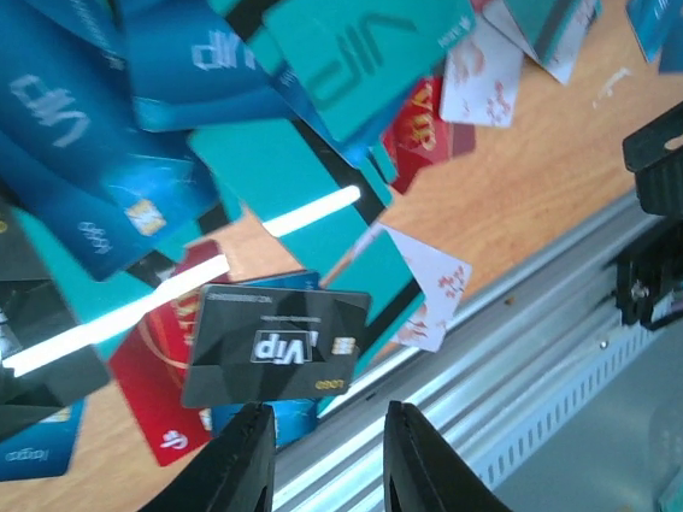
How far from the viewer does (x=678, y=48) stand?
0.337 meters

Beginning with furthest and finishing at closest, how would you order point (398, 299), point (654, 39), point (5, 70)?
point (654, 39) → point (398, 299) → point (5, 70)

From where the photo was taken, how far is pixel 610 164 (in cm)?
33.0

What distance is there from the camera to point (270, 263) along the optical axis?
197 millimetres

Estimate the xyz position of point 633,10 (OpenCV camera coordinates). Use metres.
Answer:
(0.179, -0.151, 0.294)

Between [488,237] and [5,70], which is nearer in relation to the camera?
[5,70]

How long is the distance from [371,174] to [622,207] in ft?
0.794

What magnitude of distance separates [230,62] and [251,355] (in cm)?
11.7

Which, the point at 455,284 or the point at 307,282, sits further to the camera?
the point at 455,284

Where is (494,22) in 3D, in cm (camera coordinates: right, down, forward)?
(7.2, -11.0, 22.4)

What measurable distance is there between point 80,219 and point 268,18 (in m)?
0.094

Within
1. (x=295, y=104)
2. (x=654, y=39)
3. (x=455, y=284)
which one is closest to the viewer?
(x=295, y=104)

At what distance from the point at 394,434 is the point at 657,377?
19.23 inches

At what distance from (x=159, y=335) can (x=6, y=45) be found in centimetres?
10.4

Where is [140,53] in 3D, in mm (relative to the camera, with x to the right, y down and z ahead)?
(-64, -64, 147)

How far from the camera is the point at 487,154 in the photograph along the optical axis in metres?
0.255

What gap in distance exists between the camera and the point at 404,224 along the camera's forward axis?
235mm

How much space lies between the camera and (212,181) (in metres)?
0.172

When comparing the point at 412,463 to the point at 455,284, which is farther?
the point at 455,284

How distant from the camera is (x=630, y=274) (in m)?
0.362

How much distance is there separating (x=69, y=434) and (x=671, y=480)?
66.2cm

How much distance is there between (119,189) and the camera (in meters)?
0.155

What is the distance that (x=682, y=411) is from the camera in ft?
1.723
